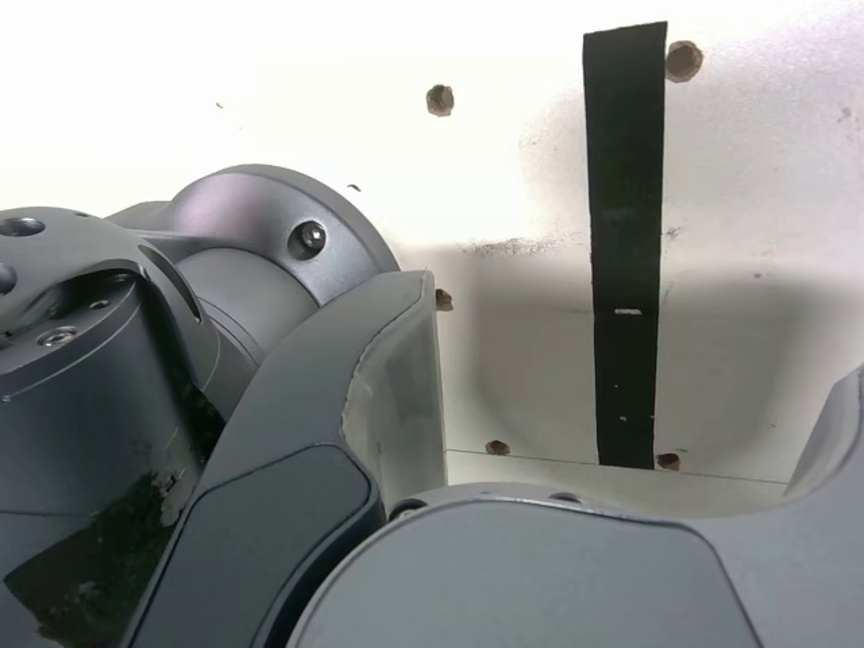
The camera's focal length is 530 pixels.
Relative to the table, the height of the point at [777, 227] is 0.0 centimetres.
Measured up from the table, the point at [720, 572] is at 12.0 centimetres.
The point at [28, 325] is 10.2 centimetres above the table.
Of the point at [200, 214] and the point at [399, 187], the point at [200, 214] is higher.
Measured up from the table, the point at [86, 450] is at 11.0 centimetres.
